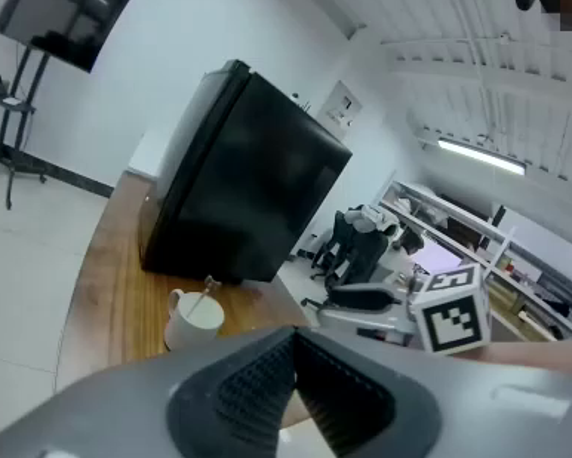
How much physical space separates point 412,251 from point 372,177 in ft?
4.807

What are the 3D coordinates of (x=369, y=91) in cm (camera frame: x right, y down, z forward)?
(99.7, -164.5, 230.6)

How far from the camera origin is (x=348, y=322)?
237 millimetres

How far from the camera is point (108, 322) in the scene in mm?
308

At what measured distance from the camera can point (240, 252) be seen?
22.63 inches

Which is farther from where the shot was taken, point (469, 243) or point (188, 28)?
point (469, 243)

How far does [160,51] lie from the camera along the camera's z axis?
1.374m

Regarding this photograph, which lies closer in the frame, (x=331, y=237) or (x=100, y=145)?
(x=100, y=145)

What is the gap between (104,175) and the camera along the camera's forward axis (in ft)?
5.505

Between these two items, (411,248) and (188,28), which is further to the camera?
(411,248)

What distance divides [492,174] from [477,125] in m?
1.126

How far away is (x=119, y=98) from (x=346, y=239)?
2510 mm

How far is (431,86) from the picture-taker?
7.129 feet

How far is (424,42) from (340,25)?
3.043ft

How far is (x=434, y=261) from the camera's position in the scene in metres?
2.337

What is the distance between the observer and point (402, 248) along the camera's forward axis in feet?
6.694

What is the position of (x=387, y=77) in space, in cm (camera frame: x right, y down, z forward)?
(127.2, -189.6, 232.2)

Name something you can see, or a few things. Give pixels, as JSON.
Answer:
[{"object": "spoon", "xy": [211, 286]}]
